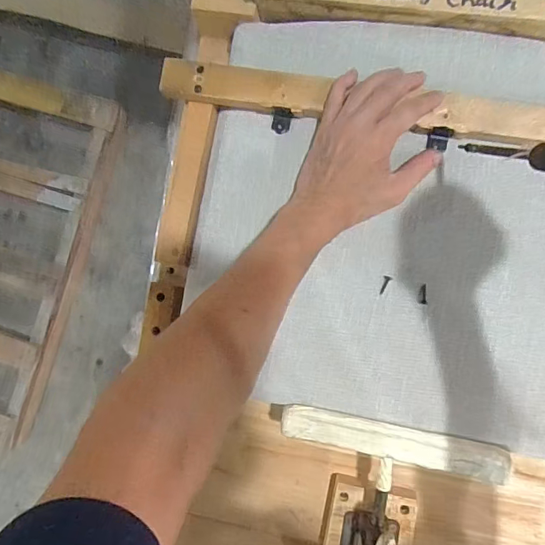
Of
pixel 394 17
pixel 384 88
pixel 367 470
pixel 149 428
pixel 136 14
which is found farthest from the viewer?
pixel 136 14

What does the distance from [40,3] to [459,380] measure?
1.498 meters

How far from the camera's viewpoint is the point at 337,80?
1.357ft

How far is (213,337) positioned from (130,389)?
2.37 inches

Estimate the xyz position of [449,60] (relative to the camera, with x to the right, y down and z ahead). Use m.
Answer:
(0.165, -0.197, 0.418)

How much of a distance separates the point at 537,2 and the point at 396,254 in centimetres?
25.9

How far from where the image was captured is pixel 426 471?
47.5 centimetres

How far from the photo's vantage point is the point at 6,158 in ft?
4.090

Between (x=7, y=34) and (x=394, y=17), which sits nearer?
(x=394, y=17)

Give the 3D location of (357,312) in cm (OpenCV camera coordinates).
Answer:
(8.0, 3.8, 42.5)

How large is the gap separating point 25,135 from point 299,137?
3.904 ft

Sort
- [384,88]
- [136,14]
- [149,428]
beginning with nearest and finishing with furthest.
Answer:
[149,428]
[384,88]
[136,14]

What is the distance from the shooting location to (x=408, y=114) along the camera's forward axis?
382 millimetres

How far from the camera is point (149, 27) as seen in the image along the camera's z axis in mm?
1192

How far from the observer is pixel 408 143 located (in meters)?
0.426

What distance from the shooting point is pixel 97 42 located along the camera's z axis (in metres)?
1.272

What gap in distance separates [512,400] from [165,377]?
0.323 meters

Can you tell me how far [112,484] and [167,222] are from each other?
0.959 feet

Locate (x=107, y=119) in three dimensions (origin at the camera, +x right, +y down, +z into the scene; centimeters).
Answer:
(-44.6, -41.2, 121.1)

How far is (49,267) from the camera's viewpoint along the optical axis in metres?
1.207

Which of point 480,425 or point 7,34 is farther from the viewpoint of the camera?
point 7,34

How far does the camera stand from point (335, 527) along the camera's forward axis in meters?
0.466

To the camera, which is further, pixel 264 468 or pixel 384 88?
pixel 264 468
